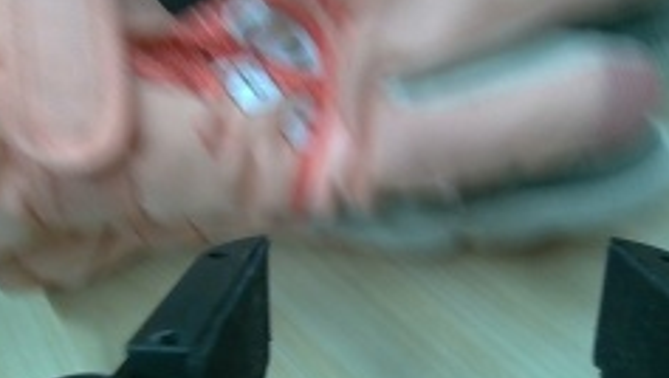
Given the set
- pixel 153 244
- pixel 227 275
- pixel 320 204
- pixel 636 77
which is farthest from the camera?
pixel 153 244

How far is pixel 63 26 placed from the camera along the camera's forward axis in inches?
5.82

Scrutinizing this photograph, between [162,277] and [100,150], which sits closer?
[100,150]

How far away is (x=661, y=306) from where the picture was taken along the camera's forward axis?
78 millimetres

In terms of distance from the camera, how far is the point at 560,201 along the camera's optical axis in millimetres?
152

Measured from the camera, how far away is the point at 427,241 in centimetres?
16.7

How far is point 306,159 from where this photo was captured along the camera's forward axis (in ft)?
0.51

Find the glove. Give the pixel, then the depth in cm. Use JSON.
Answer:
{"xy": [201, 94], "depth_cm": 15.3}

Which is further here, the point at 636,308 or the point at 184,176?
the point at 184,176

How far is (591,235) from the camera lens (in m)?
0.16

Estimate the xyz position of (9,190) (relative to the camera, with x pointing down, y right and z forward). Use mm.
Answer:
(1, -78, 153)

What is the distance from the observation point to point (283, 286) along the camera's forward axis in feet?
0.57

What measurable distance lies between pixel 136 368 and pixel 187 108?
3.73 inches

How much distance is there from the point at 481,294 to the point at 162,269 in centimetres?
9.5

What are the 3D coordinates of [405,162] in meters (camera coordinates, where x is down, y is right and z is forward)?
(-0.006, 0.017, 0.143)

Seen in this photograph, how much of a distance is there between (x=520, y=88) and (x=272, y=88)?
0.194ft

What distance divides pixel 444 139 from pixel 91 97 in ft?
0.27

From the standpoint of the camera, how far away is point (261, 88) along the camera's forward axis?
0.15 m
